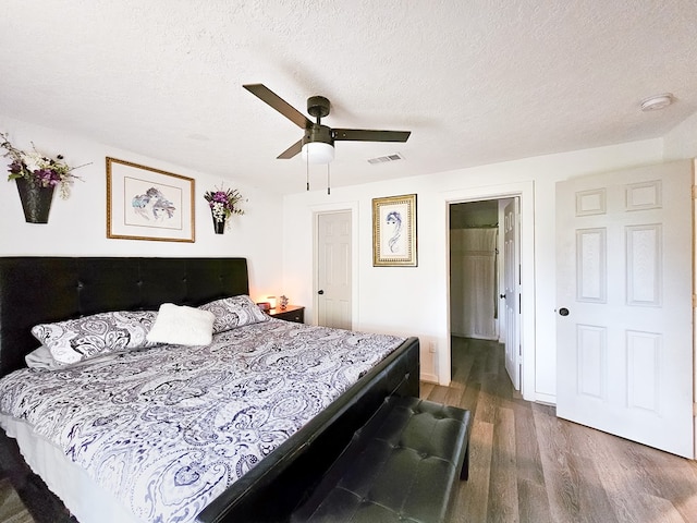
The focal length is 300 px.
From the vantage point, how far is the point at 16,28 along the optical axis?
1257 millimetres

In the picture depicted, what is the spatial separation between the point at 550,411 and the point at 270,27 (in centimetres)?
344

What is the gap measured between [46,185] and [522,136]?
352 centimetres

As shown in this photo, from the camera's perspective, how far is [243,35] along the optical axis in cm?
130

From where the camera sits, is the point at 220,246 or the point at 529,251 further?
the point at 220,246

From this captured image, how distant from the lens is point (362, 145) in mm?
2535

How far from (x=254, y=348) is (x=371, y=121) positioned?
1844 mm

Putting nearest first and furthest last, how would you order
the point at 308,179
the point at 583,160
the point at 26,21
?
the point at 26,21 < the point at 583,160 < the point at 308,179

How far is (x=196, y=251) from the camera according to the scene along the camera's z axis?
3180mm

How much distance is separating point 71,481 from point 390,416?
4.89 feet

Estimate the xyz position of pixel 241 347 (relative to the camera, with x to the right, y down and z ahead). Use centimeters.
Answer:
(-81, 65, 227)

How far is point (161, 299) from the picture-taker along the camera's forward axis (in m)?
2.73

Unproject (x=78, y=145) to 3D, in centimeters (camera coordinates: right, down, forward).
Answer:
(-210, -90, 233)

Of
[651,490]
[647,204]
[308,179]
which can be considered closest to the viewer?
[651,490]

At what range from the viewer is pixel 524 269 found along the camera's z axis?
2902 millimetres

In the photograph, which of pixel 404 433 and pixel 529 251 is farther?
pixel 529 251

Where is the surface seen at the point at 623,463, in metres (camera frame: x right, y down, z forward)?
(1.82, 1.34, 1.98)

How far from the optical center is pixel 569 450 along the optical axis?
6.97 ft

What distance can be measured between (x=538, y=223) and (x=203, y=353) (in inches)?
121

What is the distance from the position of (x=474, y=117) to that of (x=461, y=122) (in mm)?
100

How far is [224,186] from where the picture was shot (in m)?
3.48

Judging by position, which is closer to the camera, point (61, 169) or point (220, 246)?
point (61, 169)

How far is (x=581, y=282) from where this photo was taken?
8.09 ft
